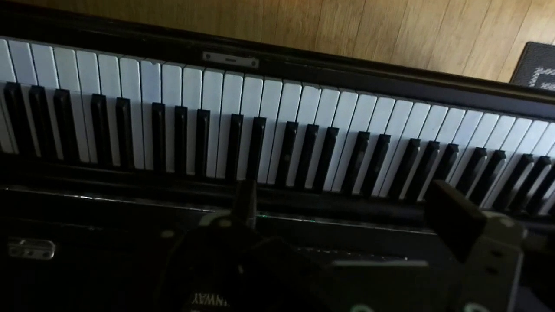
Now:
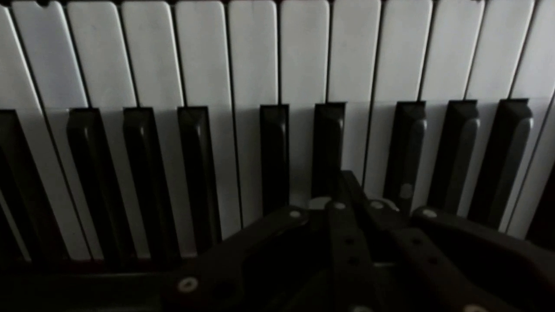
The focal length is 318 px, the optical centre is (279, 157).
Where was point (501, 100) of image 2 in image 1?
[328, 127]
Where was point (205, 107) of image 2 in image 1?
[209, 110]
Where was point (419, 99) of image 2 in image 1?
[296, 121]
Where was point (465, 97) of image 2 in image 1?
[314, 123]
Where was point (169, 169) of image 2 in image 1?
[189, 133]
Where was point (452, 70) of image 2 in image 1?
[309, 112]
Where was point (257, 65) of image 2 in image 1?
[232, 98]
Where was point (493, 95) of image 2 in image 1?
[325, 124]
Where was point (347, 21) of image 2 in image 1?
[269, 88]
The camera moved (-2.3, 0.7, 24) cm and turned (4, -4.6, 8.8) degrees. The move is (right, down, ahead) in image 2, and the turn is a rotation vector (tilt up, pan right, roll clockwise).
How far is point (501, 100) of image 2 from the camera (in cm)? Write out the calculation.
Same point in image 1: (328, 127)
Lens distortion: small
Corrected for the turn = (328, 127) rotated by (-4, 4.6, -8.8) degrees = (351, 140)
Shift in x = 351 - 501 = -150 px
Pixels from centre = 351 - 279 = 72 px
Depth = (focal length * move right - pixels from centre * move ahead) / shift = (318 * (-2.3) - 72 * 24) / (-150) = (-731.4 - 1728) / (-150) = -2459.4 / (-150) = 16.4 cm
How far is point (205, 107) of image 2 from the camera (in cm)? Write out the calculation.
Same point in image 1: (209, 110)
Lens distortion: small
Corrected for the turn = (209, 110) rotated by (-4, 4.6, -8.8) degrees = (231, 142)
Shift in y = 142 - 107 = 35 px
Pixels from centre = 142 - 157 = -15 px
Depth = (focal length * move down - pixels from centre * move ahead) / shift = (318 * 0.7 - (-15) * 24) / 35 = (222.6 - (-360)) / 35 = 582.6 / 35 = 16.6 cm
